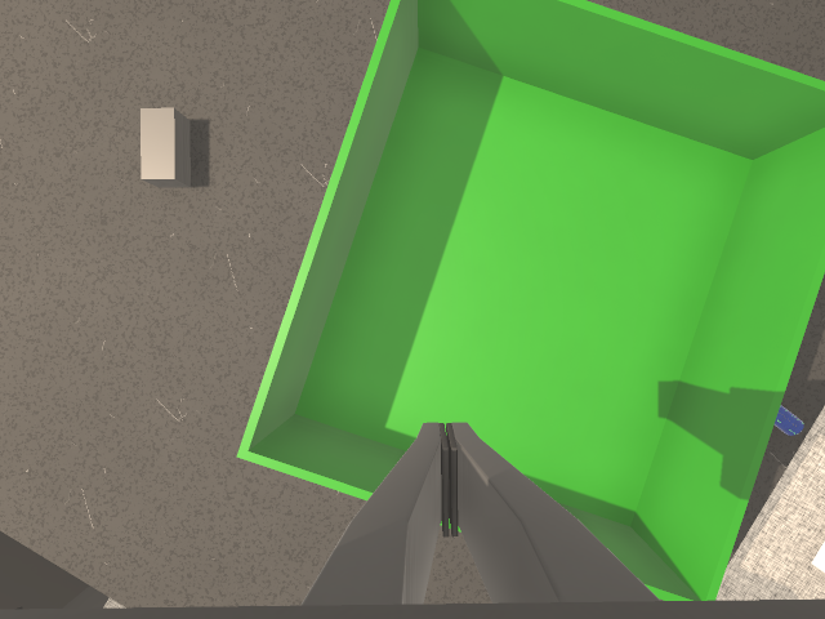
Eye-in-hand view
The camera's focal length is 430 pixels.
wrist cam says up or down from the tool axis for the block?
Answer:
Move up in the image.
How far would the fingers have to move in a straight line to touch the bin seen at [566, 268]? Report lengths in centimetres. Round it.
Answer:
About 23cm straight-line.
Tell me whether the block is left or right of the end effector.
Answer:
Pretty sure it's left.
